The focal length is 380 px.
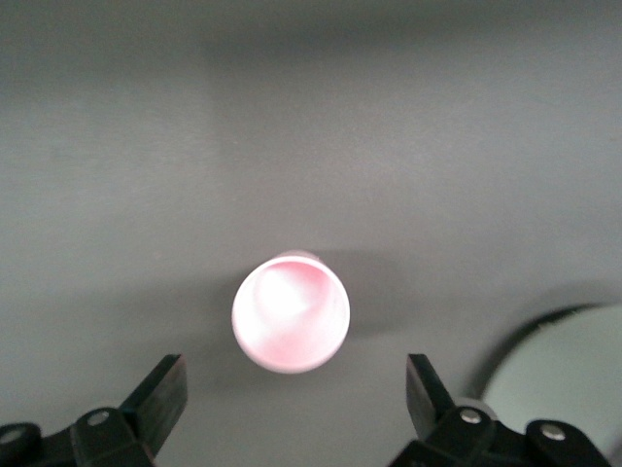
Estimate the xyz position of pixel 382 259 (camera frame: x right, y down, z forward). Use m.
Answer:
(0.059, 0.021, 0.323)

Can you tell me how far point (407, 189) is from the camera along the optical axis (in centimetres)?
31.7

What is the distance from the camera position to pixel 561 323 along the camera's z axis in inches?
11.94

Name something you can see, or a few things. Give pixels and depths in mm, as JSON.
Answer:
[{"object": "pale round lid", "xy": [564, 378], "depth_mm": 261}]

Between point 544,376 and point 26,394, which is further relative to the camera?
point 26,394

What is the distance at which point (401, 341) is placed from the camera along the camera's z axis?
332 millimetres

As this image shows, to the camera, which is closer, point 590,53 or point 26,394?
point 590,53

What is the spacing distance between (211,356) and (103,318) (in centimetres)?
9.9

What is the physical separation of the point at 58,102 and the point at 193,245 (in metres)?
0.158

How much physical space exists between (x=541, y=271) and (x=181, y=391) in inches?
12.24

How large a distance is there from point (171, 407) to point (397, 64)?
28.8 cm

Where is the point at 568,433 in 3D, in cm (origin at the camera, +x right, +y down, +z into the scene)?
(6.4, 5.0, 9.4)

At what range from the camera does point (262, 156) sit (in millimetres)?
311

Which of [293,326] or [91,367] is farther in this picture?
[91,367]

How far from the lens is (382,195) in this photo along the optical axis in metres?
0.317

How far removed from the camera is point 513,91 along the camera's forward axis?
309 mm

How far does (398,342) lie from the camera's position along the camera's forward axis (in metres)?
0.332

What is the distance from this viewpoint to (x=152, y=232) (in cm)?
31.6
